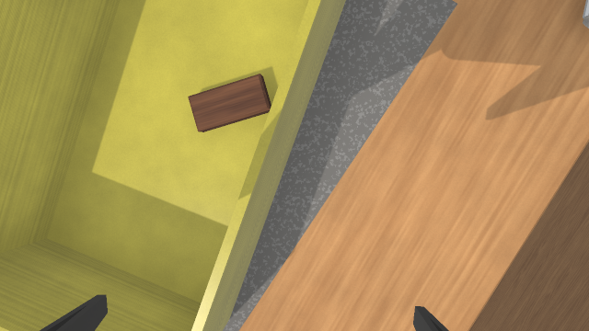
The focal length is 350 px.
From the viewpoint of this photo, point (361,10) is 23 cm away.
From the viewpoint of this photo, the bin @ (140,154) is 24 cm away.
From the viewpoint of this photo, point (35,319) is 18 cm away.
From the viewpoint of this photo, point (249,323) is 25 cm away.
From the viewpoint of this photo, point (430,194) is 23 cm away.
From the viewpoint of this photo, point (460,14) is 22 cm away.
